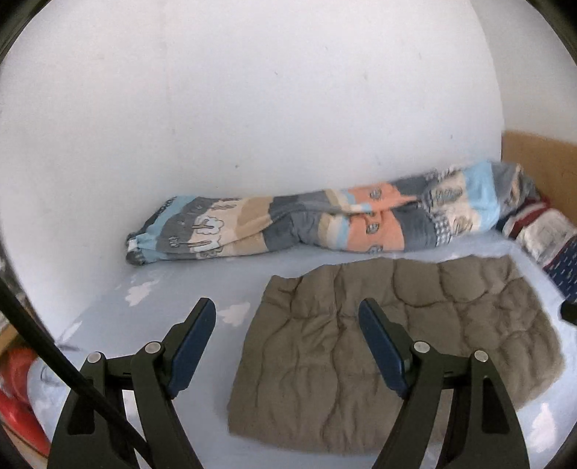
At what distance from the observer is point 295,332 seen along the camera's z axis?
28.8 cm

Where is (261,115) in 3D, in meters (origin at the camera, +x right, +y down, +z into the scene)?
(-0.137, -0.609, 1.036)

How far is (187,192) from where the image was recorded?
50.06 inches

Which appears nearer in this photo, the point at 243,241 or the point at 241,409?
the point at 241,409

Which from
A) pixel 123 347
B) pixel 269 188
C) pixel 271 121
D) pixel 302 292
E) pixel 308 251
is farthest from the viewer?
pixel 269 188

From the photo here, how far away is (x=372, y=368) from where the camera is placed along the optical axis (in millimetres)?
204

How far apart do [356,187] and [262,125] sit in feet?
1.865

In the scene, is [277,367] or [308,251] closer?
[277,367]

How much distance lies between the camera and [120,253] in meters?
0.775

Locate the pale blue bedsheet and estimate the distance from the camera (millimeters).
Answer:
[172,315], 512 millimeters

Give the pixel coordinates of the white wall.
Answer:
(253,105)

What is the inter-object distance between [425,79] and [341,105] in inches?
19.63

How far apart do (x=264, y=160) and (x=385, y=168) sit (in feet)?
2.040

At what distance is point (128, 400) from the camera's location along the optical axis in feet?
0.862

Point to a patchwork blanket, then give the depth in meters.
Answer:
[326,223], 0.691 meters

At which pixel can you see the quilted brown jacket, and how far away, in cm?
(356, 357), 22.2 cm

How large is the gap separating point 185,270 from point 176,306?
7.98 inches

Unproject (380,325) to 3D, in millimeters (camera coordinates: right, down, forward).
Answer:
(38, 38, 83)

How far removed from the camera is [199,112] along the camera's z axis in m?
1.070

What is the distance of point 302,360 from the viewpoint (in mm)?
239

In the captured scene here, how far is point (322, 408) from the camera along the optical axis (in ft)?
0.592
